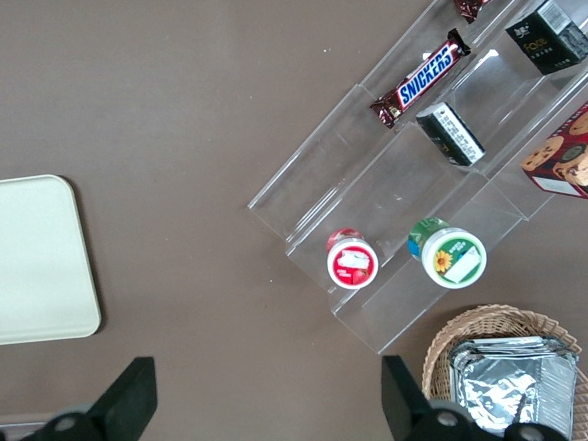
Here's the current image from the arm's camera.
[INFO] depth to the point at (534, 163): 39.1 cm
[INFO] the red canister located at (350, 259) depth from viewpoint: 41.4 cm
